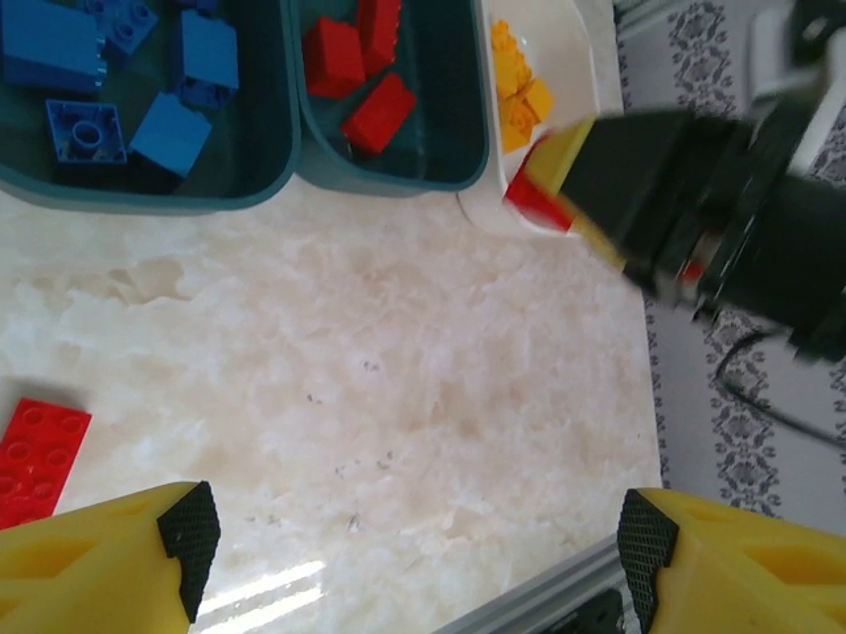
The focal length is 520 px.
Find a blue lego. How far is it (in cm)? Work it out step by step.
Pixel: (204, 79)
Edge pixels: (172, 58), (237, 58)
Apparent span = 237 − 172 = 65 px
Real span ≈ 3.6 cm
Distance = focal length × real span ÷ apparent span = 520 × 3.6 ÷ 65 = 28.8 cm
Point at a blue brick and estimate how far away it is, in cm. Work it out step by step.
Pixel: (86, 135)
Edge pixels: (86, 102), (86, 168)
Apparent span = 168 − 102 = 66 px
Real span ≈ 3.4 cm
Distance = focal length × real span ÷ apparent span = 520 × 3.4 ÷ 66 = 26.8 cm
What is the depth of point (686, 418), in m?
0.715
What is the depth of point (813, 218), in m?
0.175
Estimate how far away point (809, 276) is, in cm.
17.6
